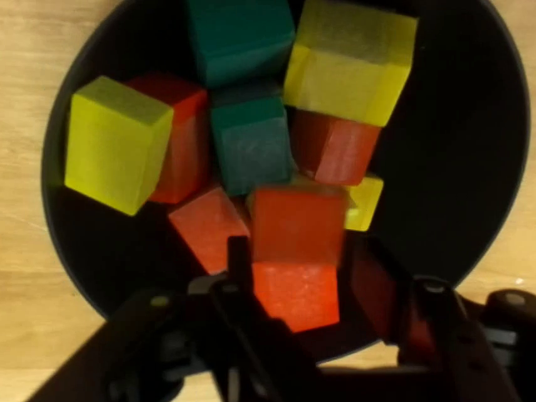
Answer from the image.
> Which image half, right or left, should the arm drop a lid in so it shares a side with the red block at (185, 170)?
left
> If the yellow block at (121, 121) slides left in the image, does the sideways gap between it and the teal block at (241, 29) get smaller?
no
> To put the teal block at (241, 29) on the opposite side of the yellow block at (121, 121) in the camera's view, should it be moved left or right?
left
